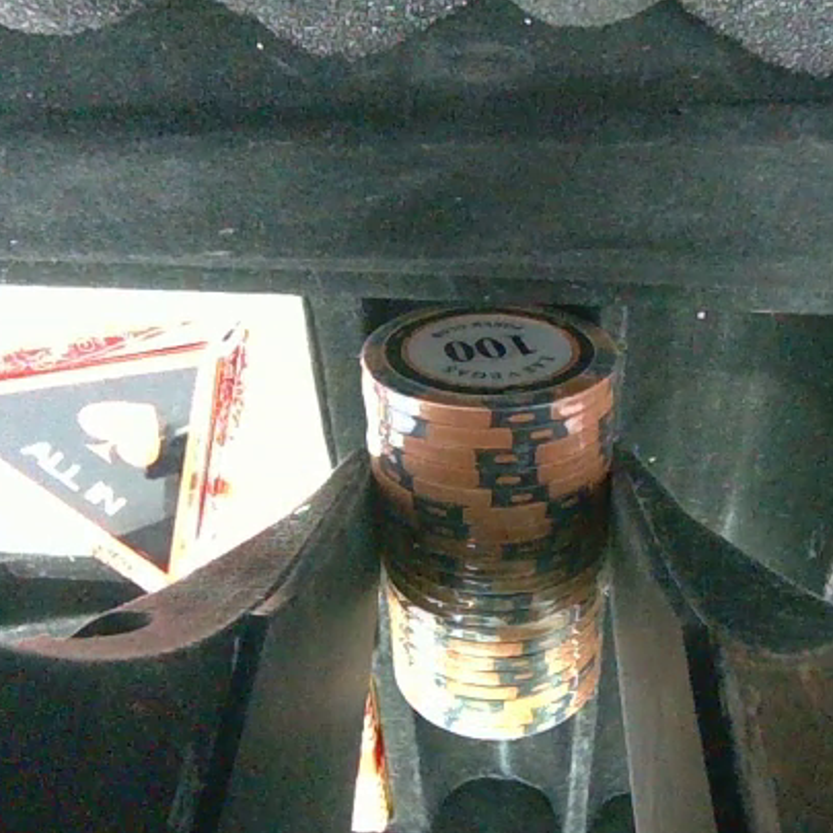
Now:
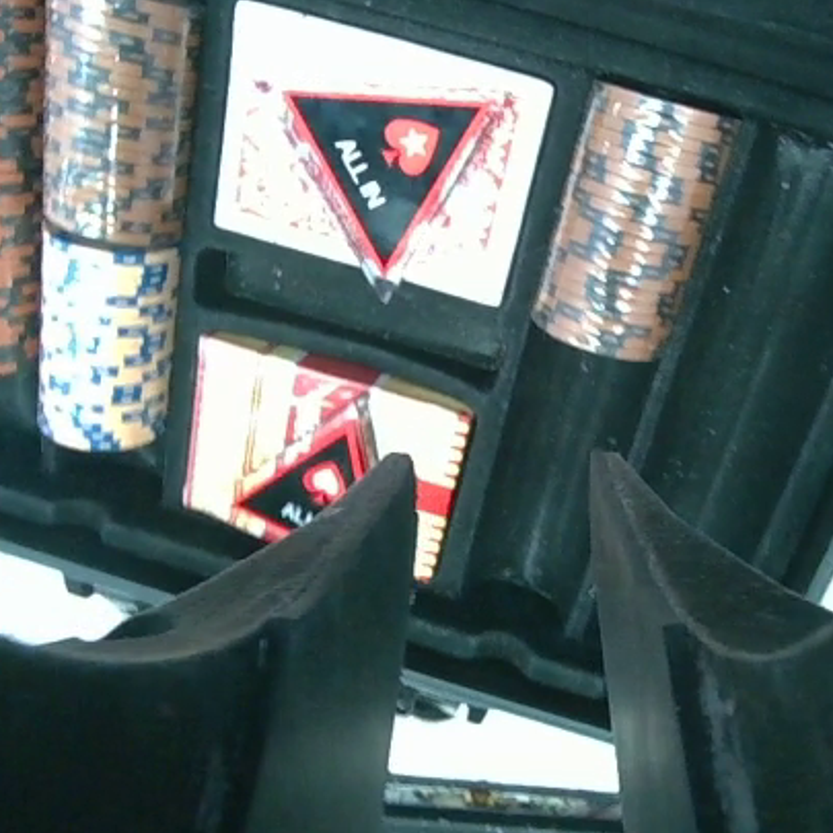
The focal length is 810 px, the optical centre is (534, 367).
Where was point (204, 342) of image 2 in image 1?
out of view
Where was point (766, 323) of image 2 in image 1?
[719, 480]
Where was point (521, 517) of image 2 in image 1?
hidden
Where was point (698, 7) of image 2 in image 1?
[434, 252]
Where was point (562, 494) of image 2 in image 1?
hidden
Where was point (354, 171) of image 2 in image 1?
[66, 476]
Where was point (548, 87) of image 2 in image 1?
[292, 301]
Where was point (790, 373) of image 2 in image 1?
[767, 539]
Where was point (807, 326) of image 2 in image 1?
[776, 483]
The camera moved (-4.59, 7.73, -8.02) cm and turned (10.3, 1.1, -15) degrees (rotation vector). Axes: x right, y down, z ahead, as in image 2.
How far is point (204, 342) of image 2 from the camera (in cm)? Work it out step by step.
Match in image 1: out of view, so can't triangulate
Depth by eye ≈ 25.5 cm
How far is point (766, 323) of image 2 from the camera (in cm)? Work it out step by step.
Match in image 1: (719, 480)
Lens distortion: small
Without the rotation = (719, 480) rotated by (-10.3, -1.1, 15) degrees = (655, 677)
Shift in y = 677 − 323 = 354 px
Pixels from centre = 677 − 367 = 310 px
Depth = (focal length × move down − pixels from centre × move ahead) ÷ shift = (810 × 7.73 − 310 × (-8.02)) ÷ 354 = (6261.3 − (-2486.2)) ÷ 354 = 8747.5 ÷ 354 = 24.7 cm
